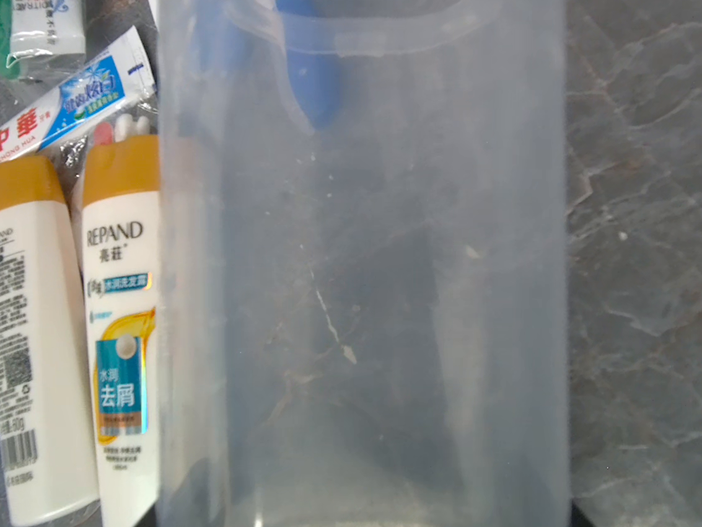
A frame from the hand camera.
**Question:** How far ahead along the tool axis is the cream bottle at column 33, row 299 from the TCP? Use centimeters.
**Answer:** approximately 6 cm

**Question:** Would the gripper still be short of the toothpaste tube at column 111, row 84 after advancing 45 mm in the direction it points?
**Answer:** yes

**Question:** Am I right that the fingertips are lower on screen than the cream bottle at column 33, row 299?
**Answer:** yes

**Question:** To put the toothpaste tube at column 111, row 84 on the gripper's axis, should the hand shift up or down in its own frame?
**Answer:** up

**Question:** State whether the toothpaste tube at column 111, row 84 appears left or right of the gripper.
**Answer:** left

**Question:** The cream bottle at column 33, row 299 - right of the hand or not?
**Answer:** no

